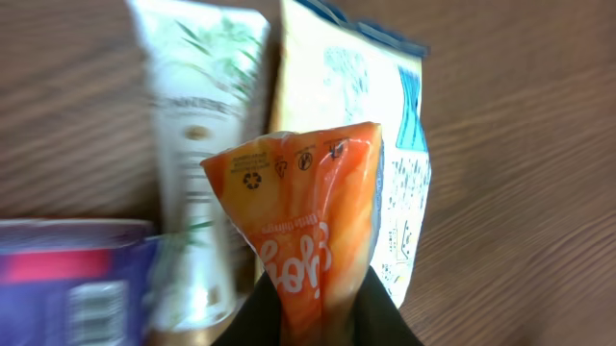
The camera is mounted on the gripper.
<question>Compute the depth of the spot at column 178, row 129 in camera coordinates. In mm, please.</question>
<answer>Roughly 166 mm.</answer>
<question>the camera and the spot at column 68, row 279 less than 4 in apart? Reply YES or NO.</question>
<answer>NO.</answer>
